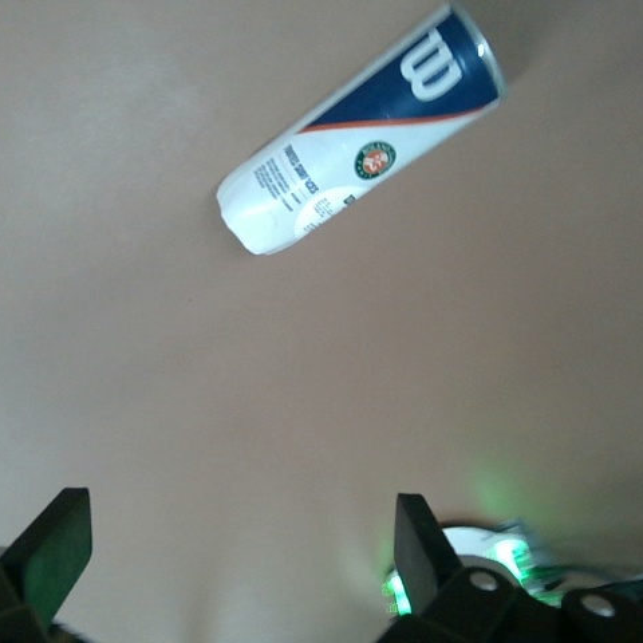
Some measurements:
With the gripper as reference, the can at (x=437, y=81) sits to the right.
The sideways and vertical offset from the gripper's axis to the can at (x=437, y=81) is 113 millimeters to the right and 204 millimeters up.
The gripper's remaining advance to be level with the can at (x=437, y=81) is 183 millimeters.
